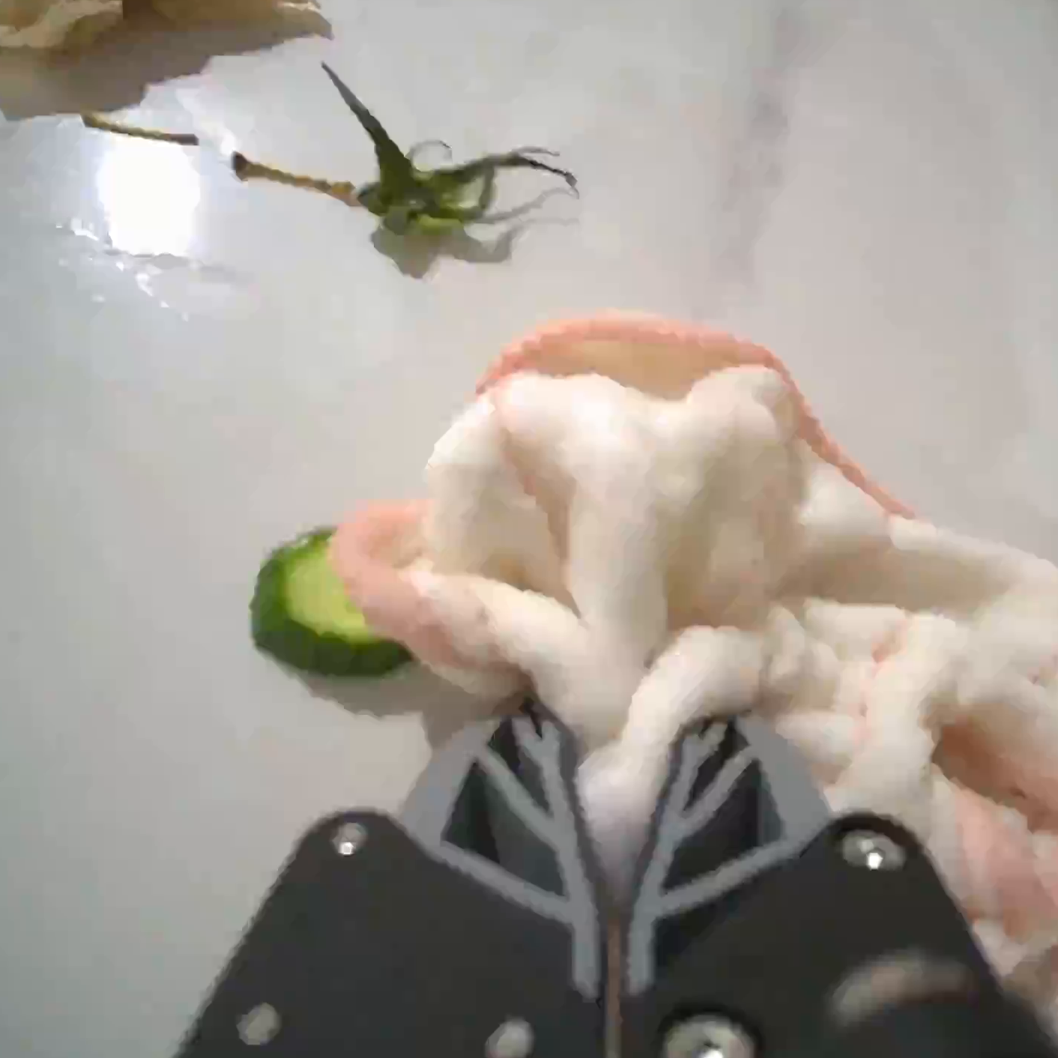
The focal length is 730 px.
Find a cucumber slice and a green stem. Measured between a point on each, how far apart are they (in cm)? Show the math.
Cucumber slice: pixel (316, 607), depth ≈ 10.7 cm
Green stem: pixel (419, 191), depth ≈ 15.3 cm
Gap across the image ≈ 8.2 cm
Depth gap = 15.3 - 10.7 = 4.6 cm
Straight-line distance = sqrt(gap across the image^2 + depth gap^2) = sqrt(8.2^2 + 4.6^2) = 9.4 cm
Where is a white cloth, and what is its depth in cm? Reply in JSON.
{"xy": [720, 567], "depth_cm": 10.4}
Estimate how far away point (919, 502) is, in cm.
15.5
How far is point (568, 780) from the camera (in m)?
0.086
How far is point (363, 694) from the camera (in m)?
0.112
